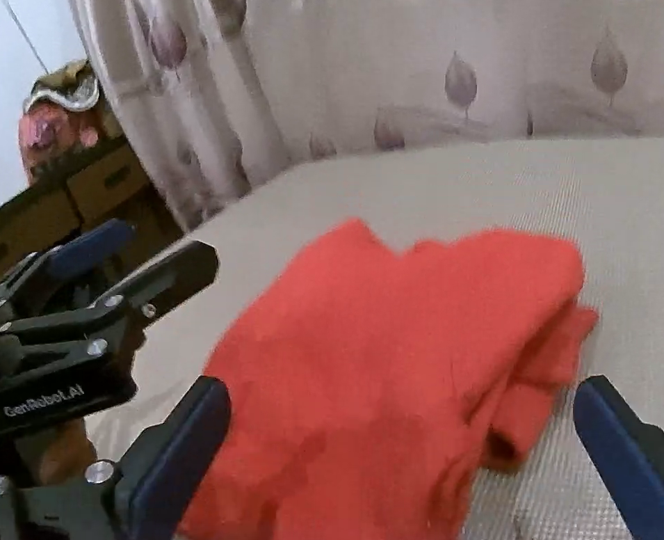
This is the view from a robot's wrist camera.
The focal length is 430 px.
Range to point (120,156)? Give it in mm. No need to be exact. Write numbers in words.
Answer:
one thousand eighty-three millimetres
how much deeper in the frame is point (588,40) than point (110,332)
Give it in mm. No need to be exact. Write numbers in words.
Answer:
two hundred seventy-seven millimetres
Can you tell me whether point (646,267) or point (243,244) is closer to the camera?
Answer:
point (646,267)
What's the distance to point (468,173) from the camera position? Give it in mm. No need to be exact. Write numbers in words.
Answer:
five hundred ten millimetres
Estimate the real-world distance between point (243,244) and point (379,15). Give it in mm. No need to be exact. Write numbers in words.
Answer:
three hundred ninety-three millimetres
How far away from the viewer does point (379,15) sit? Give it in mm. No need to be exact. Write numbers in words.
Answer:
five hundred sixty-nine millimetres
